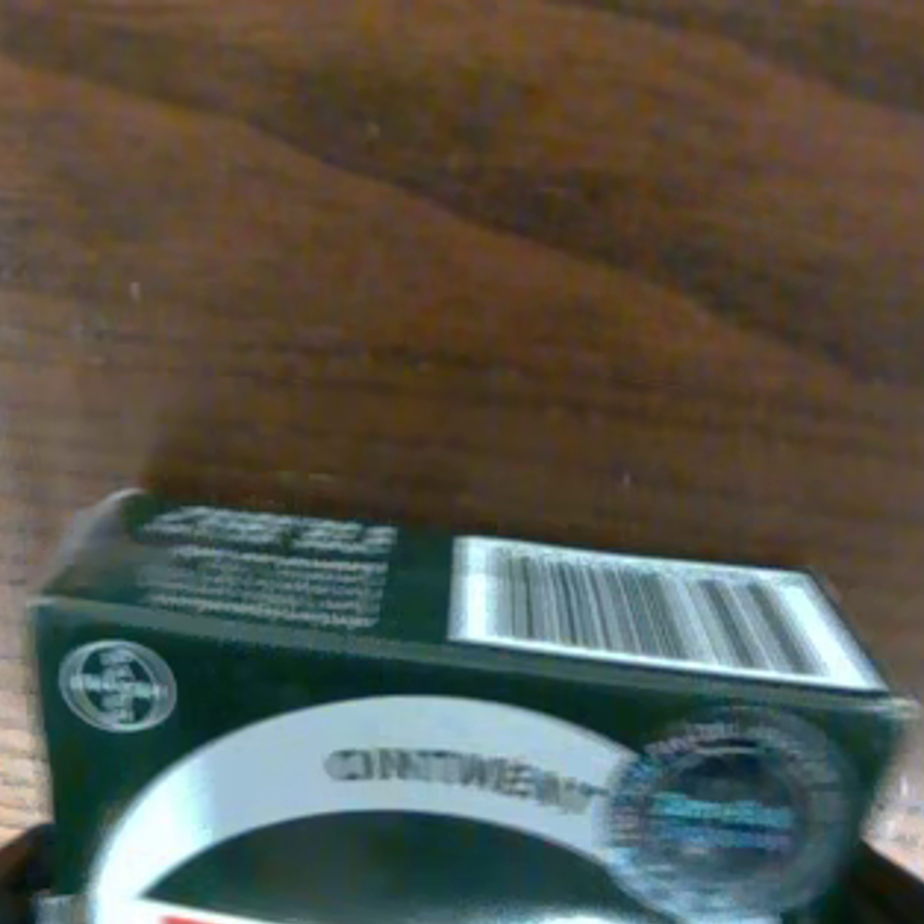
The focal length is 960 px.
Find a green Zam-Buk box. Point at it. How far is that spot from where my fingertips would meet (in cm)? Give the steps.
Where the fingertips would meet: at (400, 870), depth ≈ 9.5 cm
Green Zam-Buk box: at (466, 769), depth ≈ 6.9 cm
Ahead = object depth - fingertip depth = 6.9 - 9.5 = -2.6 cm
Right of the fingertips ≈ 0.5 cm
Down from the fingertips ≈ -1.7 cm
Straight-line distance = √(ahead² + right² + down²) = √((-2.6)² + 0.5² + (-1.7)²) = 3.1 cm
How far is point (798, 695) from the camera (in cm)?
6.7
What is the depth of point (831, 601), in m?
0.08
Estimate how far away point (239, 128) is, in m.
0.08
